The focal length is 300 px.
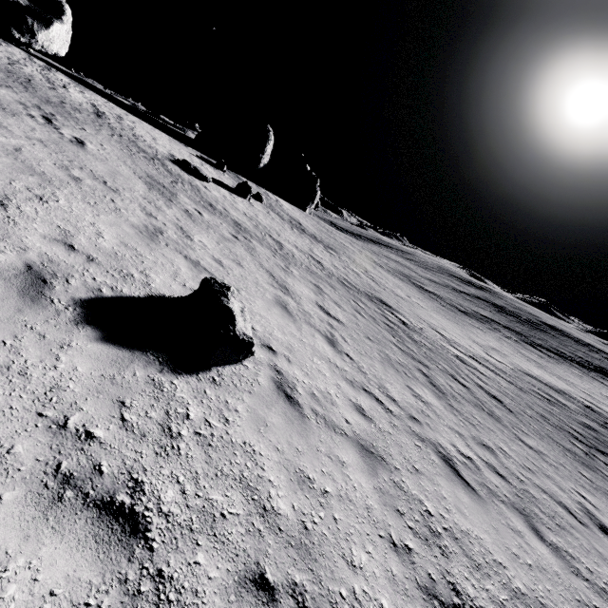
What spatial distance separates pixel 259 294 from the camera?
8.94 m

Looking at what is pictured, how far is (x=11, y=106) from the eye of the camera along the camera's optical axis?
9766 mm

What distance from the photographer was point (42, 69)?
18.0 meters

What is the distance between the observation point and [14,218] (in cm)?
517

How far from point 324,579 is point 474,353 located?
20248 mm

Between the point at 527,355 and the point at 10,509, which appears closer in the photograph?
the point at 10,509

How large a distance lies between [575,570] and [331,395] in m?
5.53

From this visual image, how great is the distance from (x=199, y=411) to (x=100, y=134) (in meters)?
15.4

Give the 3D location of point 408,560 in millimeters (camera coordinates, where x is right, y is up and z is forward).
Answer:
(1334, -3295, 3898)

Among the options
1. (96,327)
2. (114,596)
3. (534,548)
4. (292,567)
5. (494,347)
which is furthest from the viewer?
(494,347)

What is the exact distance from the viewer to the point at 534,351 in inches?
1262

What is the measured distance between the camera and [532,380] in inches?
818

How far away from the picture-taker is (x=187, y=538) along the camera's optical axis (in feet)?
8.93

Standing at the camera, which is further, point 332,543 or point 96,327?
point 96,327

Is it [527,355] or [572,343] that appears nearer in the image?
[527,355]

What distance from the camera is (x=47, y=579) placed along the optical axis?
205 cm

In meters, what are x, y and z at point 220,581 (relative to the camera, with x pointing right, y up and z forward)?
(-0.71, -2.37, 2.59)

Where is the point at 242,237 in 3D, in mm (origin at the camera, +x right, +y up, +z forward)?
(-2778, 3036, 13781)

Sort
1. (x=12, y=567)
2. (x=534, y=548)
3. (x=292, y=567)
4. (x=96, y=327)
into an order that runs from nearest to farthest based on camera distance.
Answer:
1. (x=12, y=567)
2. (x=292, y=567)
3. (x=96, y=327)
4. (x=534, y=548)

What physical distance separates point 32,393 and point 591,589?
9275 millimetres

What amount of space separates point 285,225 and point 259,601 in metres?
25.8

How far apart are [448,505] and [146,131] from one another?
2769 centimetres

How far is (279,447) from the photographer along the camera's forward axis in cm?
427
